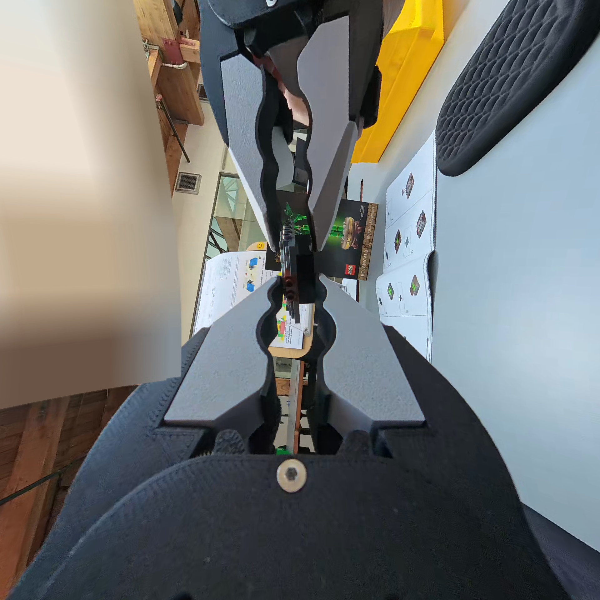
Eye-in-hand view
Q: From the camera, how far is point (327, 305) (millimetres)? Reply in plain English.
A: Along the camera's viewing axis, point (327, 305) is 107 millimetres out.
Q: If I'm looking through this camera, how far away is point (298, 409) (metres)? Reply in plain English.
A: Looking through the camera, point (298, 409) is about 1.814 metres away.
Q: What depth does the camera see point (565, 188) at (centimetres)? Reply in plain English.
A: Relative to the camera, point (565, 188) sits at a depth of 20.4 centimetres.
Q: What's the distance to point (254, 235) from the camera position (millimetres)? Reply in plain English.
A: From where the picture was taken, point (254, 235) is about 4971 millimetres away.
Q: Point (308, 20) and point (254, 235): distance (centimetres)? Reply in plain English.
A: distance from point (308, 20) to point (254, 235) is roughly 507.2 centimetres
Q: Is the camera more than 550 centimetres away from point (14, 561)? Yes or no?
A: No
